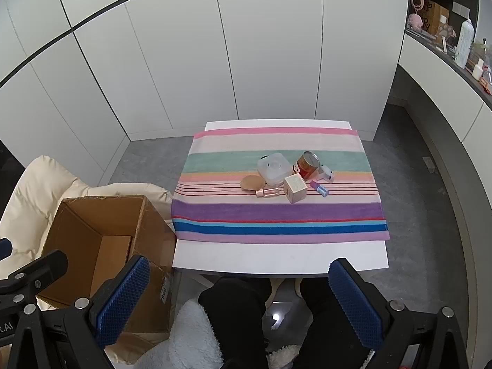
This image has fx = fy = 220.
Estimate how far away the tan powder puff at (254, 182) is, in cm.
62.3
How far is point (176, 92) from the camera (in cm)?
114.5
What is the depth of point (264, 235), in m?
0.518
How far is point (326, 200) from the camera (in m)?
0.545
